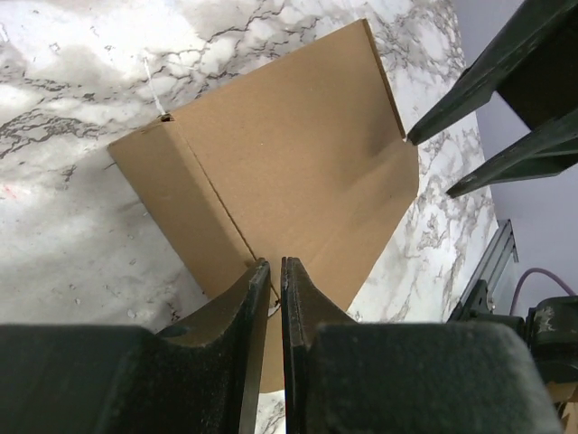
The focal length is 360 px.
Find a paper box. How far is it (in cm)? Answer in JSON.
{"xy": [298, 171], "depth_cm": 17.3}
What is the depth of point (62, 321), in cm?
14.2
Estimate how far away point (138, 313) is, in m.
0.17
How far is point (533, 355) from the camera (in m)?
0.39
